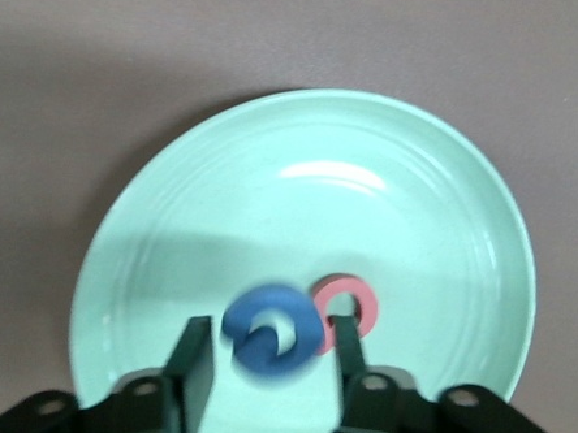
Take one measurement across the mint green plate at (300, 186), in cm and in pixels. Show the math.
Physical size ~ 19.2 cm
Edge pixels: (72, 359), (513, 201)
Size in the image = sqrt((513 - 72)**2 + (359 - 201)**2) = 468 px
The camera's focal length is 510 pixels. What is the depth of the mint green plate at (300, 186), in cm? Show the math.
Depth = focal length * physical size / size in the image = 510 * 19.2 / 468 = 20.9 cm
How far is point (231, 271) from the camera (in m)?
0.214
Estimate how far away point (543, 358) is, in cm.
26.3
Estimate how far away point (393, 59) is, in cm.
22.6
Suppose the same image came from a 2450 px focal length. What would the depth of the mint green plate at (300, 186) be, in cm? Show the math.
Depth = focal length * physical size / size in the image = 2450 * 19.2 / 468 = 100.5 cm
